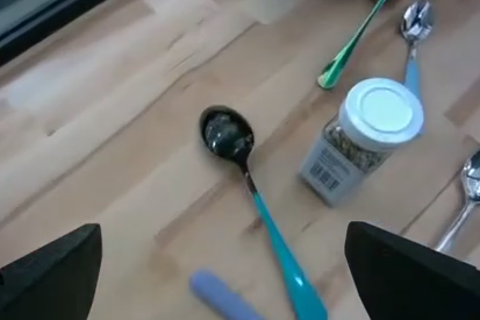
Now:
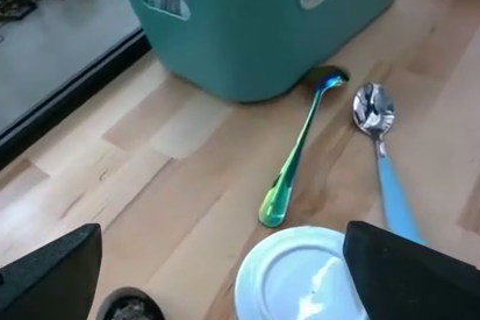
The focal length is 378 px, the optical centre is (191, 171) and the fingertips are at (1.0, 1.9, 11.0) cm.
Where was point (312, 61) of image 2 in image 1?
out of view
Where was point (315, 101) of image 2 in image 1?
[378, 4]
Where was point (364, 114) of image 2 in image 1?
[410, 24]
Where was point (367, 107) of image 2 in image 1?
[415, 19]
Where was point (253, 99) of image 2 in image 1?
out of view
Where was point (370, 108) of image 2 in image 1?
[416, 20]
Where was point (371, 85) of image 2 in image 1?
[424, 2]
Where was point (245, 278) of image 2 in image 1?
[351, 97]
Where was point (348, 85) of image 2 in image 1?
out of view
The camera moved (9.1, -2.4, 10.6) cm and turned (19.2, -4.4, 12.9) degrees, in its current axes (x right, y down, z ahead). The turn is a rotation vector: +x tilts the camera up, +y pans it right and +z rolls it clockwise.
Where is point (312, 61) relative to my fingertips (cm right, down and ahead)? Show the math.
Match in image 1: out of view, so can't triangulate
Estimated depth ≈ 31.1 cm
Right of the camera ≈ 10.0 cm
Down from the camera ≈ -9.2 cm
From the fingertips = (right, down, depth) − fingertips = (10.0, -9.2, 31.1) − (1.0, 1.9, 11.0) = (9.0, -11.1, 20.1) cm
Would the fingertips close on that exact spot? no
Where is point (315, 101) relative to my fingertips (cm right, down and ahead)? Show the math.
Match in image 1: (378, 4)
Lens distortion: small
With the camera's turn undone = (378, 4) rotated by (-19.2, 4.4, -12.9) degrees = (368, 99)
Shift in x = 368 − 315 = 53 px
Pixels from centre = 368 − 191 = 177 px
Depth = (focal length × move right − pixels from centre × move ahead) / shift = (378 × 9.1 − 177 × 10.6) / 53 = (3439.8 − 1876.2) / 53 = 1563.6 / 53 = 29.5 cm
Right of the camera = (x − centre x) × depth / focal length = (315 − 191) × 29.5 / 378 = 9.7 cm
Down from the camera = (y − centre y) × depth / focal length = (101 − 171) × 29.5 / 378 = -5.5 cm
From the fingertips = (right, down, depth) − fingertips = (9.7, -5.5, 29.5) − (1.0, 1.9, 11.0) = (8.7, -7.4, 18.5) cm
Would the fingertips close on that exact spot? no
